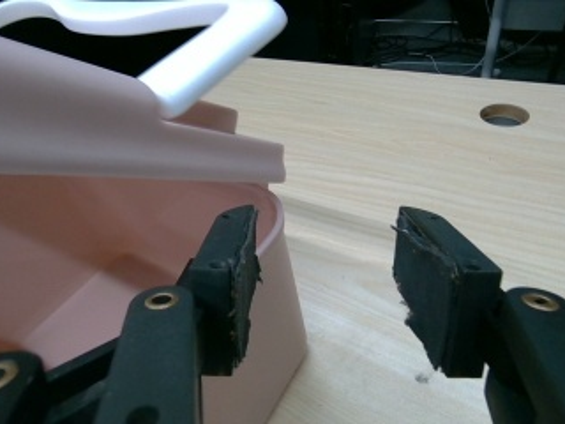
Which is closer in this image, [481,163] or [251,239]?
[251,239]

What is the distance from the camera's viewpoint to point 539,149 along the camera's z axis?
366mm

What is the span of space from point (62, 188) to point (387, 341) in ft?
0.865

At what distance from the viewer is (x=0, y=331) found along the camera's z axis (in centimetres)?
28.5

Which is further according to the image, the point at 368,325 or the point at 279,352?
the point at 368,325

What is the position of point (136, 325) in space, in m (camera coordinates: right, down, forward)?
(-0.023, 0.018, 0.061)

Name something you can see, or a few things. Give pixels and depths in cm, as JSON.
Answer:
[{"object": "box wall", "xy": [272, 292], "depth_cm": 17.9}]

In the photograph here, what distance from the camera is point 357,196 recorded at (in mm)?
361

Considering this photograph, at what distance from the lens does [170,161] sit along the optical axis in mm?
140

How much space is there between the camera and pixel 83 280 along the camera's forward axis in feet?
1.082

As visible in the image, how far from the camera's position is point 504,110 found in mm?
437

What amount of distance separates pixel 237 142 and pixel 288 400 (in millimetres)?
165

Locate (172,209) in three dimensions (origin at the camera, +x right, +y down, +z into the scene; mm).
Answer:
(-78, -2, 274)

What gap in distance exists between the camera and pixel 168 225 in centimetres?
29.6

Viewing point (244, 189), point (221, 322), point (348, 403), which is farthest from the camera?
point (348, 403)

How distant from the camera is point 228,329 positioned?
0.074 metres

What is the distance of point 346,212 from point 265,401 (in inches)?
7.14

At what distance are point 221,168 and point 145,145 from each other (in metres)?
0.042
